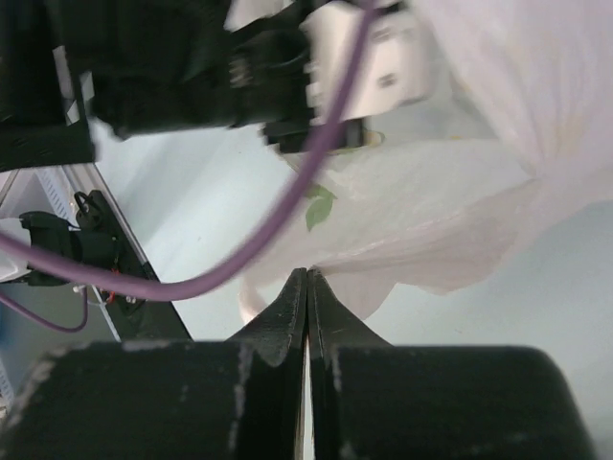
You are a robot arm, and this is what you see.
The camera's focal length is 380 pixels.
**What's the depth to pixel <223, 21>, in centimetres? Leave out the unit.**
15.8

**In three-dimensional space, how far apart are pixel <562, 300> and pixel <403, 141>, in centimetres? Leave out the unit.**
19.1

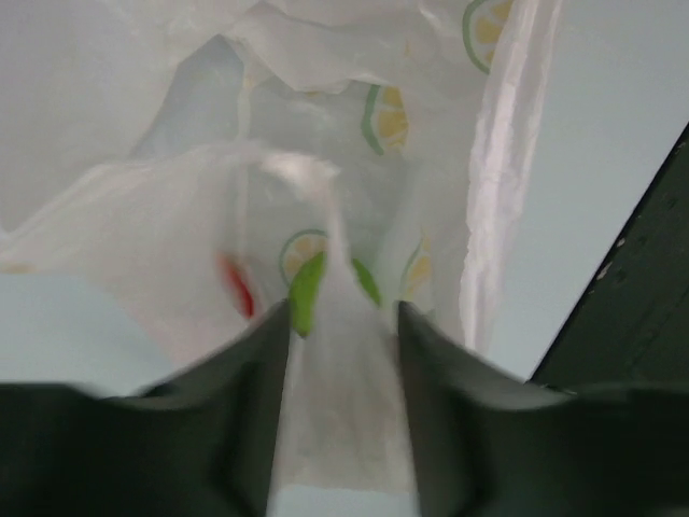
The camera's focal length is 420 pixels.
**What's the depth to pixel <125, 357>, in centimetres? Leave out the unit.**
45.0

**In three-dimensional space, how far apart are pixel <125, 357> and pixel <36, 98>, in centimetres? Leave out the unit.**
26.8

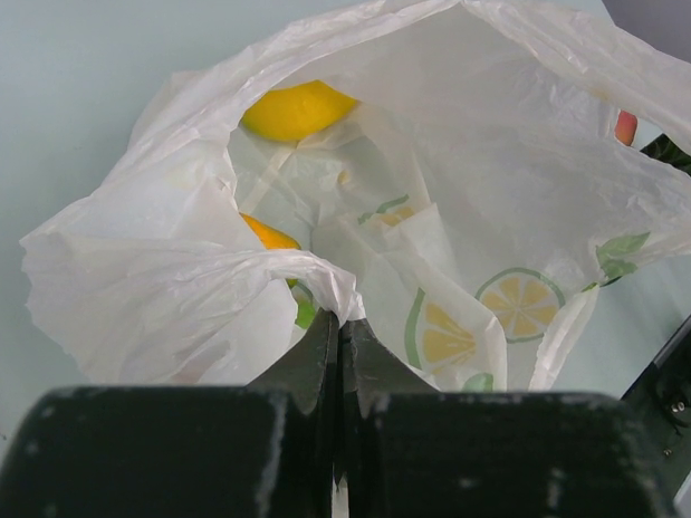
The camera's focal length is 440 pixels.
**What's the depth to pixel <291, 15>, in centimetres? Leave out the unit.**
42.2

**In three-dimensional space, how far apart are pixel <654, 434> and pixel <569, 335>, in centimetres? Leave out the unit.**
32.2

